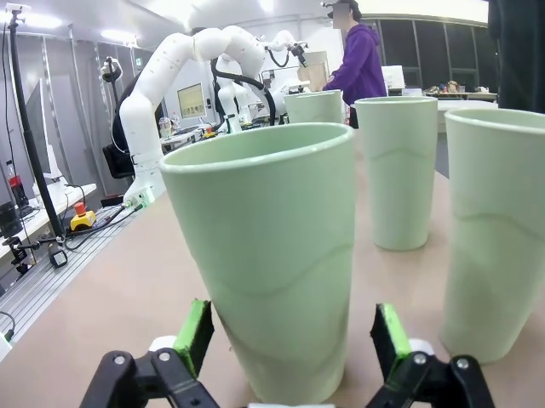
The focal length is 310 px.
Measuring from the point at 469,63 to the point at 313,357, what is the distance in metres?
6.932

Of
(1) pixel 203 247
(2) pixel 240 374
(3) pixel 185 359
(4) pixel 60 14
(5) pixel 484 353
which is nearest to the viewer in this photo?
(3) pixel 185 359

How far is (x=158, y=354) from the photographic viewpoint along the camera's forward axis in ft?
0.292

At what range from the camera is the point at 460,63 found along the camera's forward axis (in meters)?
4.850

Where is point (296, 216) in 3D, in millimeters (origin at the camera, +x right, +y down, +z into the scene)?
(8, 0, 107)

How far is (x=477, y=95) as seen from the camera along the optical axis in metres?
4.879

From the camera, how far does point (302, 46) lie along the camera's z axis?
208.6cm

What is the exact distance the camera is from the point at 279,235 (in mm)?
108

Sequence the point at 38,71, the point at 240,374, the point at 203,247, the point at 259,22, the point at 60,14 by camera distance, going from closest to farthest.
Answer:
the point at 203,247 < the point at 240,374 < the point at 60,14 < the point at 38,71 < the point at 259,22

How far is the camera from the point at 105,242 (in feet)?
2.784

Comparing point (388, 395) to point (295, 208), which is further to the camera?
point (295, 208)

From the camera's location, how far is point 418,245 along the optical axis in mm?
312

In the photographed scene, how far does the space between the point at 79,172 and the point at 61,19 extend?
2344 mm

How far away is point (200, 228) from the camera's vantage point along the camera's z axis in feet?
0.371

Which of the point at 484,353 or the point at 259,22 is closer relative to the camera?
the point at 484,353

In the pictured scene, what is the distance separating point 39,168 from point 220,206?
0.734 meters

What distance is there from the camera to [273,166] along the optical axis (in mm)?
97

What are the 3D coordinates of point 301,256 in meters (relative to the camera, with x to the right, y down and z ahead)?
(0.011, 0.015, 0.115)

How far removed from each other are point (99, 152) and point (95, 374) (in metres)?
5.286

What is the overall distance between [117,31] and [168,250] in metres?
5.441

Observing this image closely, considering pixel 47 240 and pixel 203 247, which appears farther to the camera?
pixel 47 240

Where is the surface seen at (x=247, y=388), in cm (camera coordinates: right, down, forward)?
(-1.8, 12.3, 19.3)

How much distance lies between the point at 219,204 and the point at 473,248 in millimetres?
138
